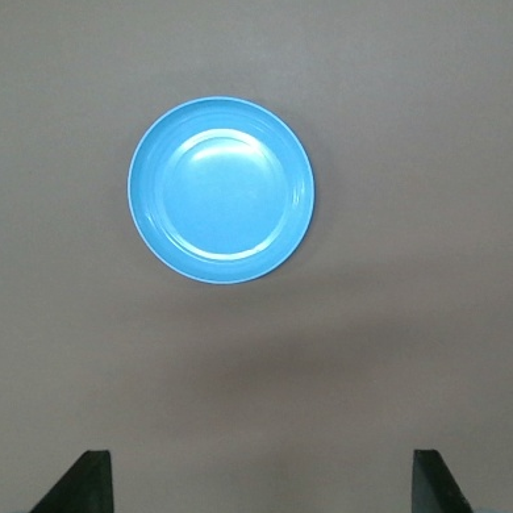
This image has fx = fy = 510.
1. Is the gap between the fingertips and the blue plate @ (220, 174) smaller than 70cm? (yes/no)
yes
